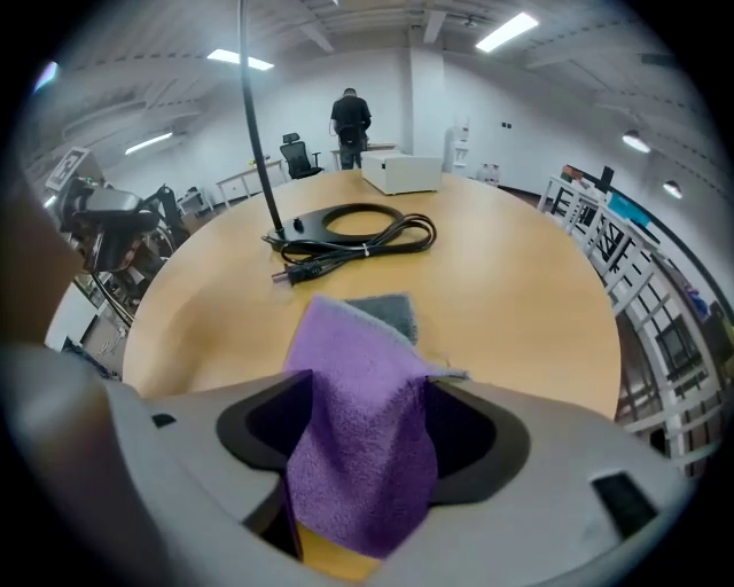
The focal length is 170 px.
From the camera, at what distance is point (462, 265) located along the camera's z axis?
18.7 centimetres

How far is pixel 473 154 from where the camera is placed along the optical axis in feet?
7.96

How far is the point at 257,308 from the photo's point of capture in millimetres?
171

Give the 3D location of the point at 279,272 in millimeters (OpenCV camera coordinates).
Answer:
(-114, -20, 208)

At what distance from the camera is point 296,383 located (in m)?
0.07

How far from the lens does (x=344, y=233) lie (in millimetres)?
263

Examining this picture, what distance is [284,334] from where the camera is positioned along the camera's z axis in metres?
0.15

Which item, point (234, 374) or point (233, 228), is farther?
point (233, 228)

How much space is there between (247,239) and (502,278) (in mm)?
414

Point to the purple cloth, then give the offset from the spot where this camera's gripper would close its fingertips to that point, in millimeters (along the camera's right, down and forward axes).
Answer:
(358, 431), offset (2, 20, -34)

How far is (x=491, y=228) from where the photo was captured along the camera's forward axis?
0.24m

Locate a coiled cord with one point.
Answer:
(393, 247)

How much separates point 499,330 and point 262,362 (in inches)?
8.31

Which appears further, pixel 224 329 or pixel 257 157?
pixel 257 157

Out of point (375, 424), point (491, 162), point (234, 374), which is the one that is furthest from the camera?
point (491, 162)

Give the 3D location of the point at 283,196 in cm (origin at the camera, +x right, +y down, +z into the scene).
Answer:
(-25.7, -28.0, 46.5)

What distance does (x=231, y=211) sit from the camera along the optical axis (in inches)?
18.32

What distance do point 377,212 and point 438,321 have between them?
0.24 meters
